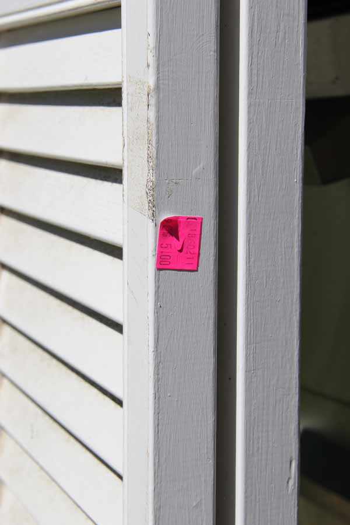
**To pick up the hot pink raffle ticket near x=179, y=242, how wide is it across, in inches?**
Approx. 0.8 in

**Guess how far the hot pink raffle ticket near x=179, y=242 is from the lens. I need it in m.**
Approx. 0.472 m

